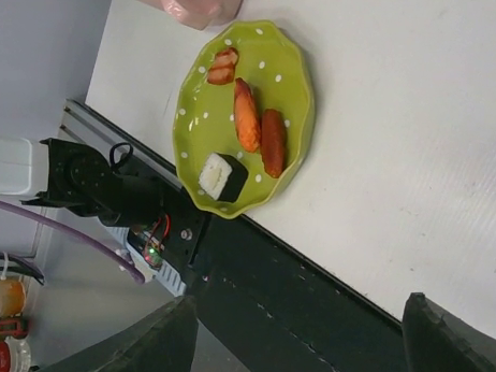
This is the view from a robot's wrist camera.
Suppose the wrist-camera picture is spun 180 degrees. Of the pink mug @ (204,5) or the sushi roll @ (222,175), which ends up closer to the image's top? Format: JSON Answer: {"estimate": "the sushi roll"}
If rows were numbered upward starting from the bottom edge, which of the pink mug @ (204,5) or the sushi roll @ (222,175) would be in a lower-numbered row? Format: JSON Answer: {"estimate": "the sushi roll"}
